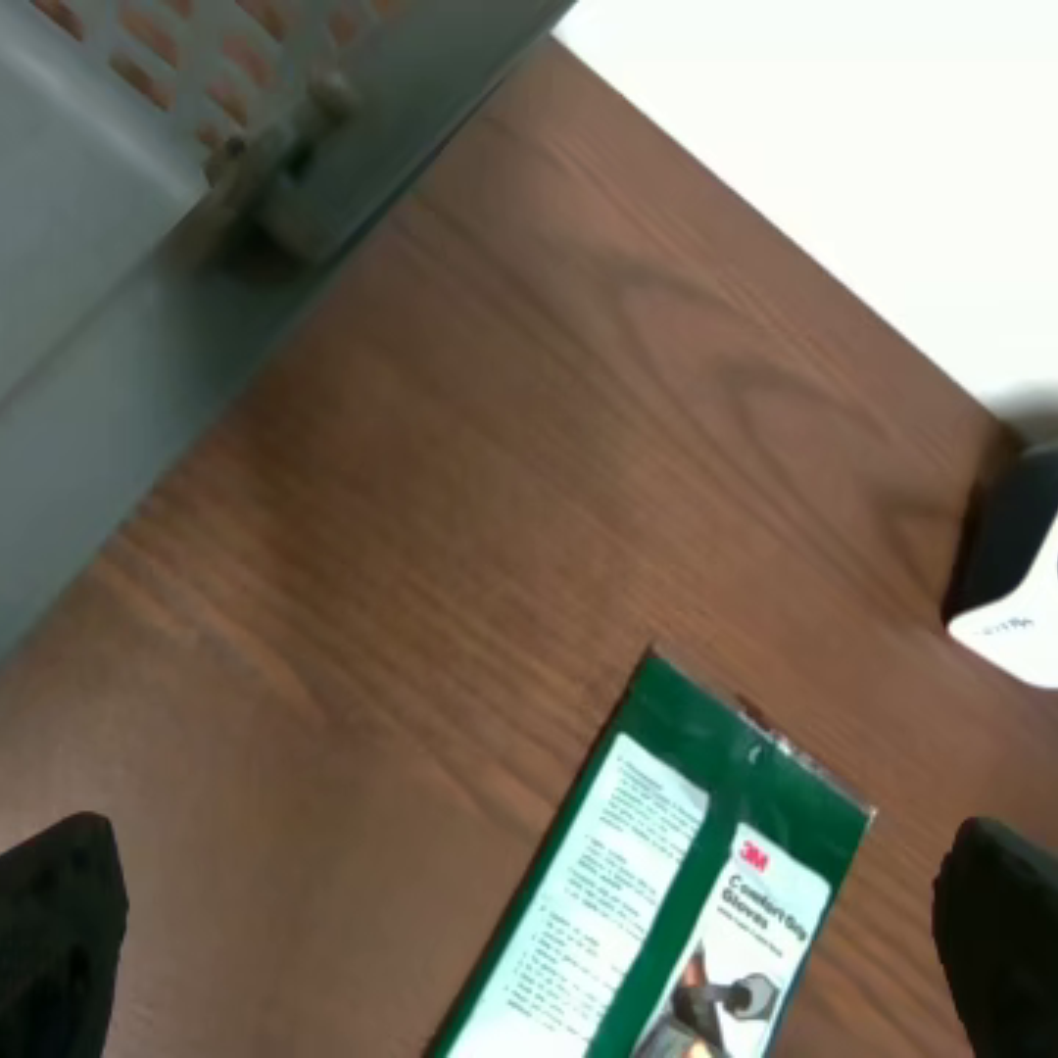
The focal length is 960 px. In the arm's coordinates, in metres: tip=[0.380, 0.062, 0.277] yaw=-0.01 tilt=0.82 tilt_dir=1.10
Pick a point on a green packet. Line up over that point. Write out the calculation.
Green packet: at (668, 906)
Where the gripper would land: (183, 802)
Offset right in the image ≈ 0.196 m
Offset up in the image ≈ -0.041 m
Image right, in the arm's axes = (cos(yaw), sin(yaw)) = (cos(-0.01), sin(-0.01)) = (1.000, -0.010)
Image up, in the arm's axes = (-sin(yaw), cos(yaw)) = (0.010, 1.000)
Move = offset right * image right + offset up * image up = 0.196 * (1.000, -0.010) + (-0.041) * (0.010, 1.000) = (0.196, -0.043) m
New position = tip + move = (0.380, 0.062) + (0.196, -0.043) = (0.576, 0.019) m
Length of the move = sqrt(0.196^2 + (-0.043)^2) = 0.201 m
Lined up to begin with (within 0.02 m)? 0.201 >= 0.02, so no
